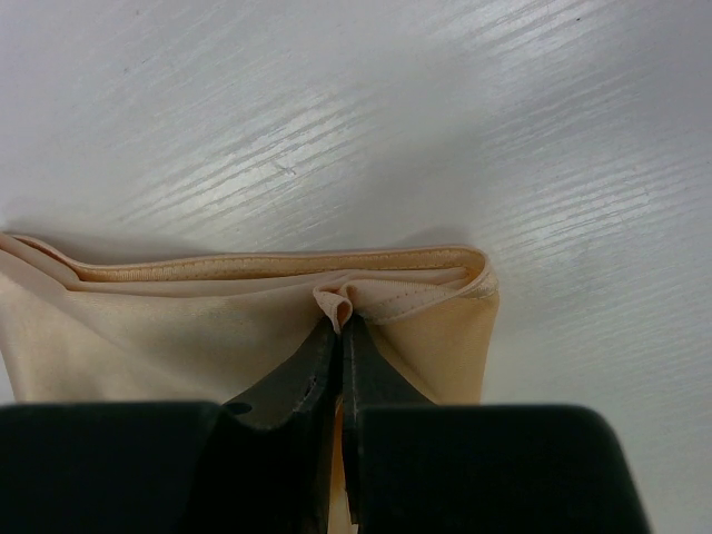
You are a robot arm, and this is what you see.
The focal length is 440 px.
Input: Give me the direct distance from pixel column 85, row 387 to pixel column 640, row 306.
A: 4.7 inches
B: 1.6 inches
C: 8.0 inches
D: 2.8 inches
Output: C
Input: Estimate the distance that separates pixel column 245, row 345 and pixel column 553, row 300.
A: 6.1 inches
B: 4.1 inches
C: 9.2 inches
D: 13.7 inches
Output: B
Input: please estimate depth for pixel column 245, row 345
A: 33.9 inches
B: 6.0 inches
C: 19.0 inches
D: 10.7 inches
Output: B
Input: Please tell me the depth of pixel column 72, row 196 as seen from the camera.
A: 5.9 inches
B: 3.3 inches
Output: A
